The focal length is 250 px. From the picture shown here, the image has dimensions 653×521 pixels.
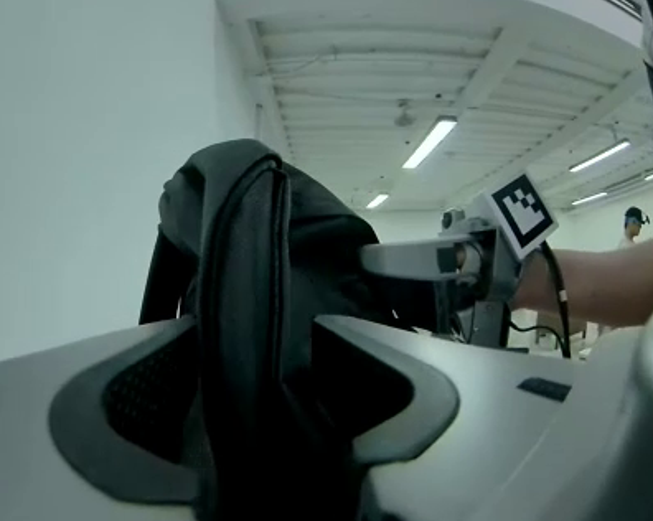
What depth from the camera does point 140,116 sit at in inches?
18.70

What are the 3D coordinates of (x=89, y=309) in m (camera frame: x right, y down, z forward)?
(-0.490, 0.136, 0.390)

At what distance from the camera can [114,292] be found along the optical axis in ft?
1.537

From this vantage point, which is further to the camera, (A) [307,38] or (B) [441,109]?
(B) [441,109]

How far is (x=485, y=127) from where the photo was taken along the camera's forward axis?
2806mm

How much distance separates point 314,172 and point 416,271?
4.239m

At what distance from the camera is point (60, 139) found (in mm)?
251

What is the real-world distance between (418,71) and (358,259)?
8.008 ft

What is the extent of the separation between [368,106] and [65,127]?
2729 mm

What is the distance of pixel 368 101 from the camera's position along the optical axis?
90.14 inches

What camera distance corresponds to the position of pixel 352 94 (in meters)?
2.170

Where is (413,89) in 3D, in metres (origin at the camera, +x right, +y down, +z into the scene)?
(0.932, -1.583, 2.091)

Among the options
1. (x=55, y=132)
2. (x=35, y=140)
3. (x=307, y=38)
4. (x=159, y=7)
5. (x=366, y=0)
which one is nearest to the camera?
(x=35, y=140)

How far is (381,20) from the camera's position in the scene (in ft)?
4.225

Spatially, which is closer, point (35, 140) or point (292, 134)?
point (35, 140)

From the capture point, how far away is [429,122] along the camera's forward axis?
8.818 feet

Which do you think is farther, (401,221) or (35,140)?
(401,221)

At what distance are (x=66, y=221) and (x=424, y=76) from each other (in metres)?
2.662

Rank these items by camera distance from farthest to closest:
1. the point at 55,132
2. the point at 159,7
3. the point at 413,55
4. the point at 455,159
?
the point at 455,159
the point at 413,55
the point at 159,7
the point at 55,132

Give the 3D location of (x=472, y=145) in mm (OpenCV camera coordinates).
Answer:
(2215, -1537, 3322)

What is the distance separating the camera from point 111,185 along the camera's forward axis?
417mm

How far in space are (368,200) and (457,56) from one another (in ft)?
10.413

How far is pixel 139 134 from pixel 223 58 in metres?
0.955
